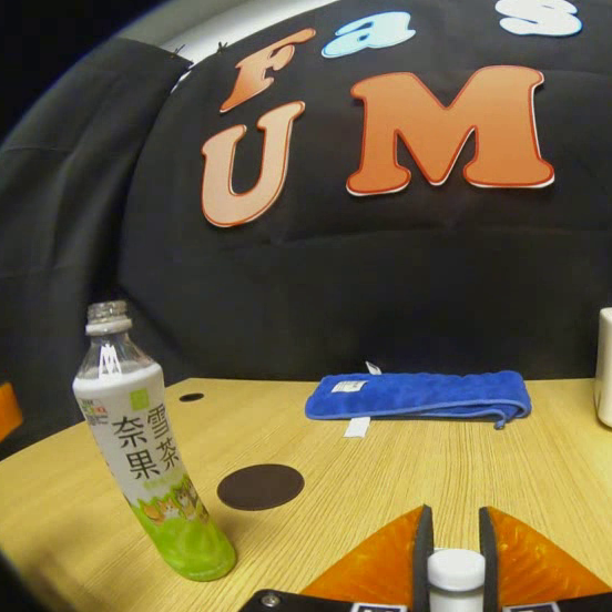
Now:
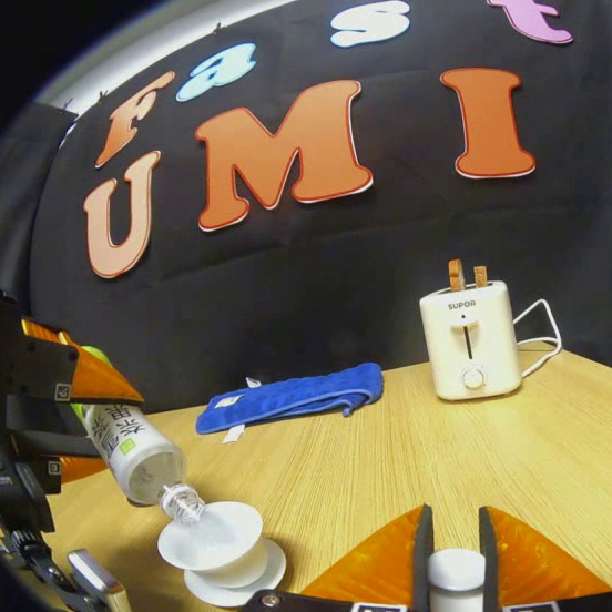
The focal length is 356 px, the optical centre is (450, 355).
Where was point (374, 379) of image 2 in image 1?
[522, 391]
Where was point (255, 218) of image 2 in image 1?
[414, 192]
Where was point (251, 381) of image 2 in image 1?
[371, 367]
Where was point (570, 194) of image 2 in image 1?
out of view
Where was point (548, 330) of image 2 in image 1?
out of view
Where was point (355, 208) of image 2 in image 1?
[526, 204]
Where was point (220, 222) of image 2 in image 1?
[373, 188]
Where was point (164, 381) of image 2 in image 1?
[267, 347]
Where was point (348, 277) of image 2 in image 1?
[510, 275]
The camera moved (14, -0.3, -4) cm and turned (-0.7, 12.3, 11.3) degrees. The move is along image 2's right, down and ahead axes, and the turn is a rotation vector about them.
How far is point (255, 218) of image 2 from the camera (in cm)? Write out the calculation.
Same point in image 1: (414, 192)
Lens distortion: too large to triangulate
Depth ≈ 59.9 cm
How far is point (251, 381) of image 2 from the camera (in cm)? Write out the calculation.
Same point in image 1: (371, 367)
Lens distortion: too large to triangulate
Depth ≈ 69.5 cm
